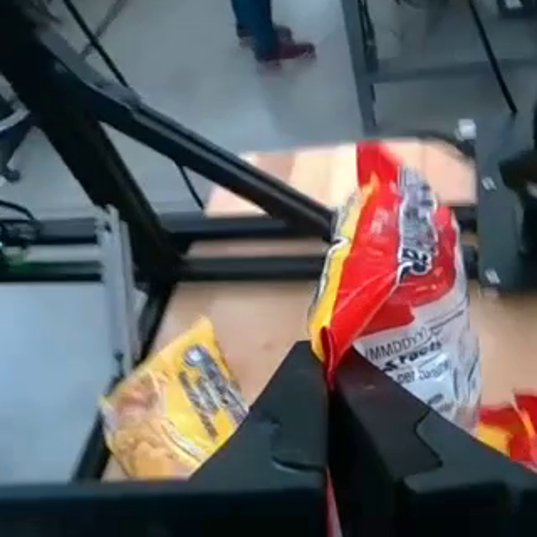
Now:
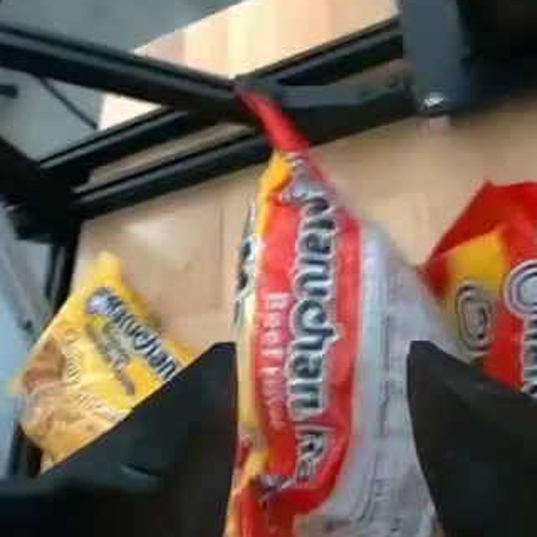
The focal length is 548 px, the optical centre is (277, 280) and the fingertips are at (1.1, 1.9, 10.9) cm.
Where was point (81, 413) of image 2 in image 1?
[165, 442]
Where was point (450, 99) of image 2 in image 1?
[505, 280]
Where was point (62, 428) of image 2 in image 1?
[147, 450]
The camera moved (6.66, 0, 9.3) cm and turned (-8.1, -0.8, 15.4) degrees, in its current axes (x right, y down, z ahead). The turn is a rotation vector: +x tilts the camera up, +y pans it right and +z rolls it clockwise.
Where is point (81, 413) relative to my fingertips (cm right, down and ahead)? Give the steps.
Match in image 1: (165, 442)
Lens distortion: small
Corrected for the turn = (165, 442) rotated by (8.1, 0.8, -15.4) degrees = (212, 383)
Parallax in x = 212 - 81 = 131 px
Pixels from centre = 212 - 277 = -65 px
Depth = (focal length · move right - pixels from centre · move ahead) / parallax = (548 · 6.66 - (-65) · 9.3) / 131 = (3649.68 - (-604.5)) / 131 = 4254.18 / 131 = 32.5 cm
Right of the camera = (x - centre x) · depth / focal length = (81 - 277) · 32.5 / 548 = -11.6 cm
Down from the camera = (y - centre y) · depth / focal length = (413 - 280) · 32.5 / 548 = 7.9 cm
Offset = (right, down, depth) - fingertips = (-11.6, 7.9, 32.5) - (1.1, 1.9, 10.9) = (-12.7, 6.0, 21.6) cm
Between the fingers? no
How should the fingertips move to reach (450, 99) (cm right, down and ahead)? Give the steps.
Match in image 1: (505, 280)
Lens distortion: small
Corrected for the turn = (505, 280) rotated by (8.1, 0.8, -15.4) degrees = (499, 139)
Parallax in x = 499 - 450 = 49 px
Pixels from centre = 499 - 277 = 222 px
Depth = (focal length · move right - pixels from centre · move ahead) / parallax = (548 · 6.66 - 222 · 9.3) / 49 = (3649.68 - 2064.6) / 49 = 1585.08 / 49 = 32.3 cm
Right of the camera = (x - centre x) · depth / focal length = (450 - 277) · 32.3 / 548 = 10.2 cm
Down from the camera = (y - centre y) · depth / focal length = (99 - 280) · 32.3 / 548 = -10.7 cm
Offset = (right, down, depth) - fingertips = (10.2, -10.7, 32.3) - (1.1, 1.9, 10.9) = (9.1, -12.6, 21.4) cm
Between the fingers? no
